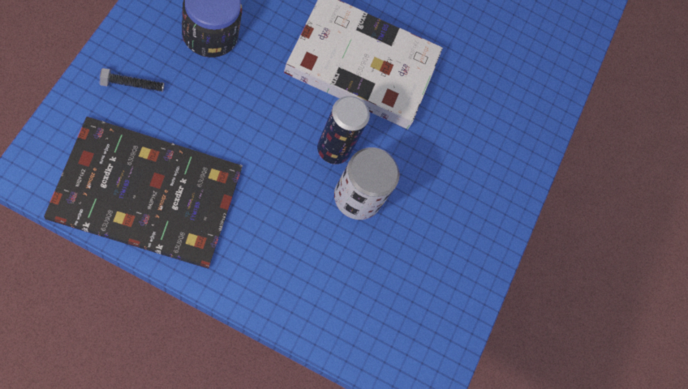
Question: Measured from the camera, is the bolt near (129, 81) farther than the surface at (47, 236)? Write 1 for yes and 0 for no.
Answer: 0

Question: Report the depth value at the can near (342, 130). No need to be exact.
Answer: 114 cm

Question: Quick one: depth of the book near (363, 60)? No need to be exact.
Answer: 130 cm

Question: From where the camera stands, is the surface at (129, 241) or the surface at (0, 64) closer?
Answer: the surface at (129, 241)

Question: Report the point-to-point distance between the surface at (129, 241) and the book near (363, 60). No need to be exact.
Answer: 46 cm

